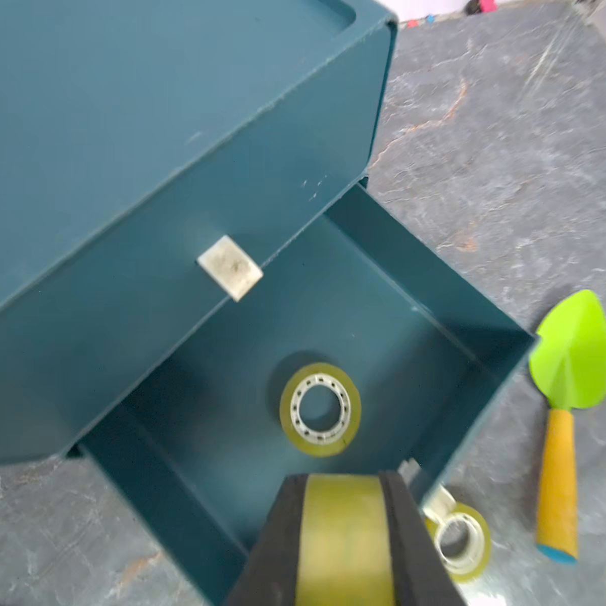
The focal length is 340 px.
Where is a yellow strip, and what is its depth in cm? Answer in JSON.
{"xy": [345, 537], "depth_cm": 6.3}
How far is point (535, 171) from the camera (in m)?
0.380
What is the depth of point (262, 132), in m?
0.103
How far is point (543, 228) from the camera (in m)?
0.357
